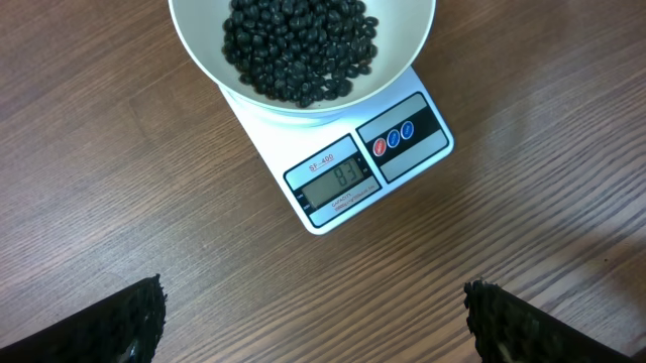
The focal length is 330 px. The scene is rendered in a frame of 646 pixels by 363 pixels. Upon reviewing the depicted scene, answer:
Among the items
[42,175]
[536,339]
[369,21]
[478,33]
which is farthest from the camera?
[478,33]

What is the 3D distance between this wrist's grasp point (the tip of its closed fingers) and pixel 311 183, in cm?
18.4

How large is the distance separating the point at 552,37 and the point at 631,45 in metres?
0.081

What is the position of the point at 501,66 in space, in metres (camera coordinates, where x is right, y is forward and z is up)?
(0.172, 0.315, 0.113)

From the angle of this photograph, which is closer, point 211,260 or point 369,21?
point 369,21

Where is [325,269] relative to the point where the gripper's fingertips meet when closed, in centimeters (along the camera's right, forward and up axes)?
(0.2, 19.6, -4.4)

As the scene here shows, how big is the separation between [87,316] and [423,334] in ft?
0.936

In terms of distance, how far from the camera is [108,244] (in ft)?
0.926

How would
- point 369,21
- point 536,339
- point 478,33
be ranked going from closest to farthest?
point 536,339 < point 369,21 < point 478,33

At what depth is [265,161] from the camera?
27.3 cm

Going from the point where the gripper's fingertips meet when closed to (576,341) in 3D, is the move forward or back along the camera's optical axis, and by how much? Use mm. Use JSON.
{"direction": "back", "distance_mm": 33}

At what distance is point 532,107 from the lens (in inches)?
12.35

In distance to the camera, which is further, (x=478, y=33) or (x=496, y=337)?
(x=478, y=33)

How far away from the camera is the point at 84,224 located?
28.2cm

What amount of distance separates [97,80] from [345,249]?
0.271m

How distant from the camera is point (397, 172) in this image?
28.5 centimetres

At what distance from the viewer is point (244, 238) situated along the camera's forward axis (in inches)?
11.39

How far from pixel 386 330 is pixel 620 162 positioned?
10.94 inches

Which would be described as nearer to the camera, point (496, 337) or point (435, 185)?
point (496, 337)

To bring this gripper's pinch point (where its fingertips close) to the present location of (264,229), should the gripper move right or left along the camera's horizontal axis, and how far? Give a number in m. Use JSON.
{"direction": "left", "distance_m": 0.051}

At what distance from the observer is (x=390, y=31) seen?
0.256 metres

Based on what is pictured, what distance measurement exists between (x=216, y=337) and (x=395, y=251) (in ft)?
0.569

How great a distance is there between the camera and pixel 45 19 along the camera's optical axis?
0.967 feet

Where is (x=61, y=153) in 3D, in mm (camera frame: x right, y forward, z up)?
(-232, 286, 25)

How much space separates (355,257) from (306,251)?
45 millimetres

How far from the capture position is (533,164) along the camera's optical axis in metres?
0.310

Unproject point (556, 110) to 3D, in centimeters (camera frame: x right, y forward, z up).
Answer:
(22.6, 31.5, 7.0)
